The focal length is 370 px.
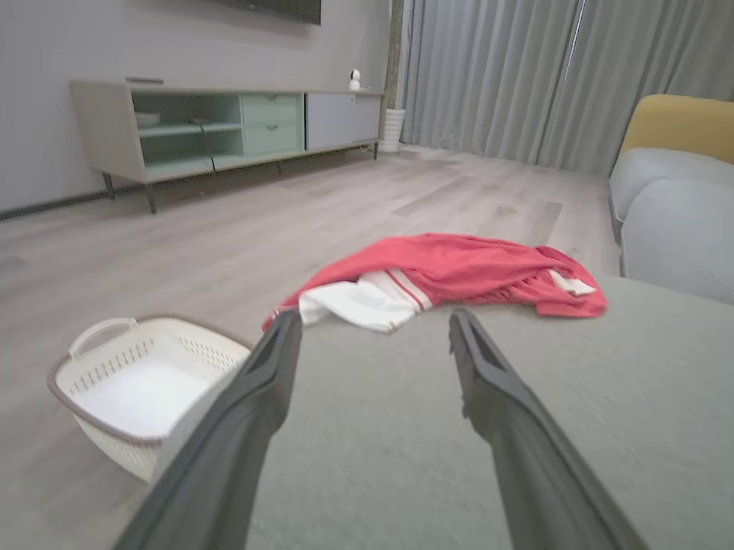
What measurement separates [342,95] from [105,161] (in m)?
1.451

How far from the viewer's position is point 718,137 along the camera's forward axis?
214.4 cm

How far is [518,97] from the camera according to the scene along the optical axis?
11.281ft

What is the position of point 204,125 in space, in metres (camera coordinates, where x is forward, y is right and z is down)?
(1.750, -0.748, -0.690)

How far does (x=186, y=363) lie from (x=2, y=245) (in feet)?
3.817

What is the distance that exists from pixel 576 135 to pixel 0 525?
4.027 m

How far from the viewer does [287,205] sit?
1860 mm

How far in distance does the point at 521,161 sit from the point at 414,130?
3.824 feet

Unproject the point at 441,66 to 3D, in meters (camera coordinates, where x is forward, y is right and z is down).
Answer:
(3.691, 0.731, -2.044)

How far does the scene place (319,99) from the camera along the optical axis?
7.524ft

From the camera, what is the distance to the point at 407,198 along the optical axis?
2.135 m

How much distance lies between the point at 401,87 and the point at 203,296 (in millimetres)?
3614

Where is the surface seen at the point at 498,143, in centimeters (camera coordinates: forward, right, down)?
(366.0, 128.1, -128.6)

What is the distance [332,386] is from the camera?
28.3cm

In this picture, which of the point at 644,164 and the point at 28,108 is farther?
the point at 644,164

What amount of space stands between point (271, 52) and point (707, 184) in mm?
2338

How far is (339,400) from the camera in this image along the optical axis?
271mm

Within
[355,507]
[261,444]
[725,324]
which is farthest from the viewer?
[725,324]

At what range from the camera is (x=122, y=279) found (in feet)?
3.740

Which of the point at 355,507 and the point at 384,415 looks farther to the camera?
the point at 384,415

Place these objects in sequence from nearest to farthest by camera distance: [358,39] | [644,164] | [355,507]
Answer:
[355,507]
[644,164]
[358,39]

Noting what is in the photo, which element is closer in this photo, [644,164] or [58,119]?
[58,119]

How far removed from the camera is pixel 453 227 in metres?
1.748
